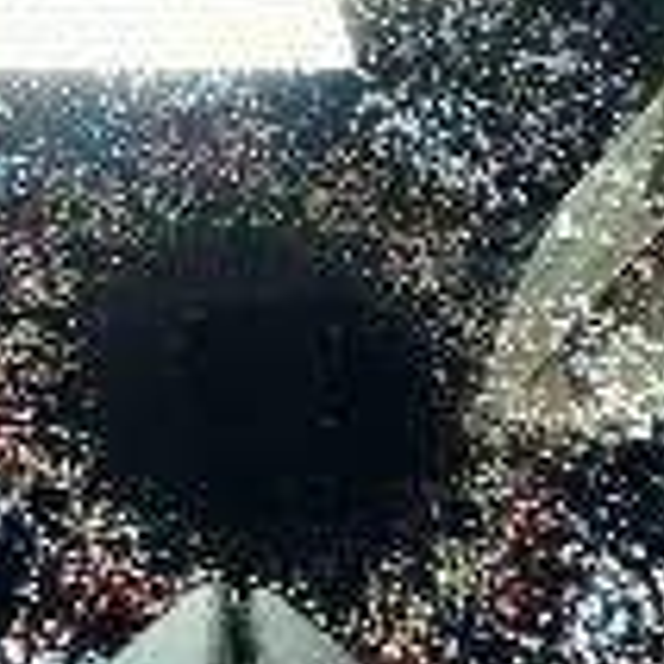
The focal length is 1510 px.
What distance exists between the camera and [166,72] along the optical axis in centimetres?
79.2

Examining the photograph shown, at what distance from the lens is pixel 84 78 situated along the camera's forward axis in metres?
0.765

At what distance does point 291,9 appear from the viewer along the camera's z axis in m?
0.863

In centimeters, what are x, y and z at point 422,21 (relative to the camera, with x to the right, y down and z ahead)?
(5.2, -18.2, 90.4)

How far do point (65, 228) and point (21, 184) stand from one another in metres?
0.032

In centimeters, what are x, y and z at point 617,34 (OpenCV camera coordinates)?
(17.8, -18.7, 98.2)

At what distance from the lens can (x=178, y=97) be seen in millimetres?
786

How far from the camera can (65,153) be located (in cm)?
73.2

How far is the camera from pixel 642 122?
3.082 ft

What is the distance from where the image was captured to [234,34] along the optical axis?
0.831 m

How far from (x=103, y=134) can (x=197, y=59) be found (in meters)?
0.086

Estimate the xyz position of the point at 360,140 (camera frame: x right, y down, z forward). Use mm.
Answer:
(15, -103, 822)

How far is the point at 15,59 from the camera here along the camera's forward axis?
752 mm

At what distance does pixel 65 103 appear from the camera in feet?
2.459
